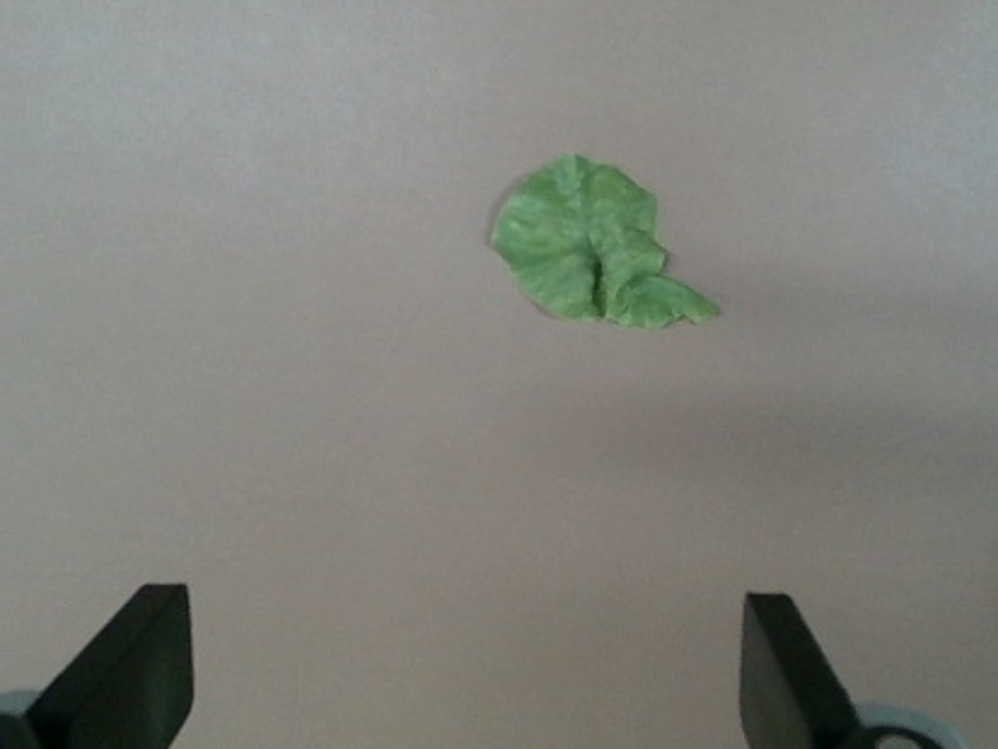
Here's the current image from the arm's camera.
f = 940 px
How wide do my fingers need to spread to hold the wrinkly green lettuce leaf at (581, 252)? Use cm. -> About 9.0 cm
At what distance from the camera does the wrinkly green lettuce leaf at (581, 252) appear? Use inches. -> About 23.7 in
